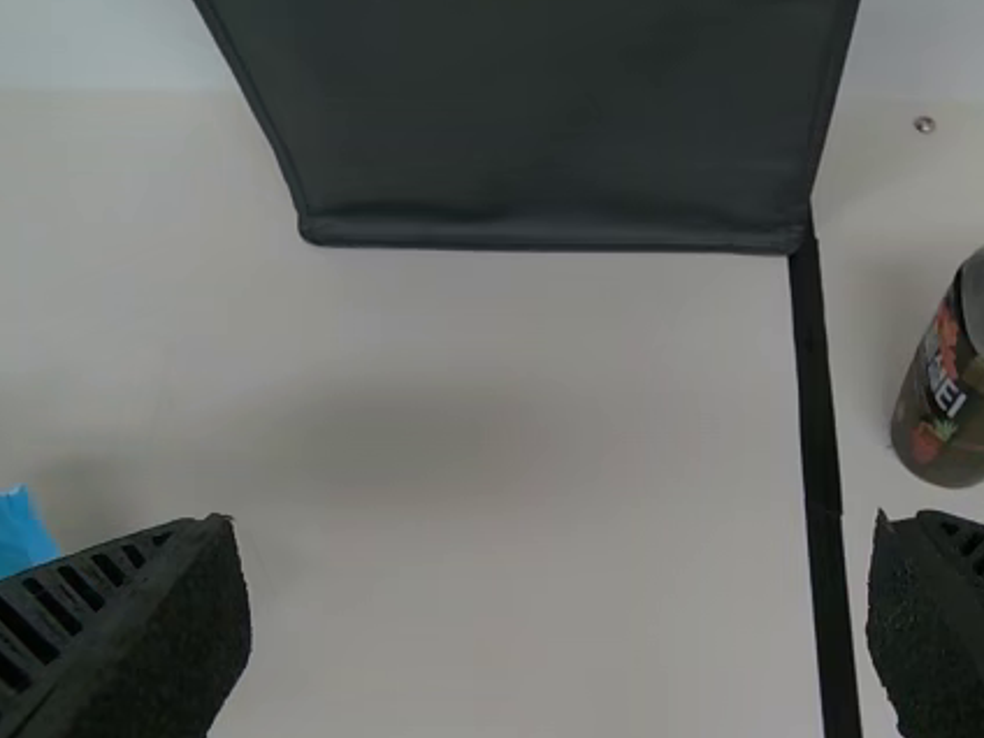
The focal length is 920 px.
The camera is 44 cm above the work surface.
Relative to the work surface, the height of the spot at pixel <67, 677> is 36 cm.
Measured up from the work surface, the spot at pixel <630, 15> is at 16 cm.
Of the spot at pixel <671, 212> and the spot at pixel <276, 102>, the spot at pixel <671, 212> is lower.
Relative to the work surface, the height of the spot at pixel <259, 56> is 13 cm.
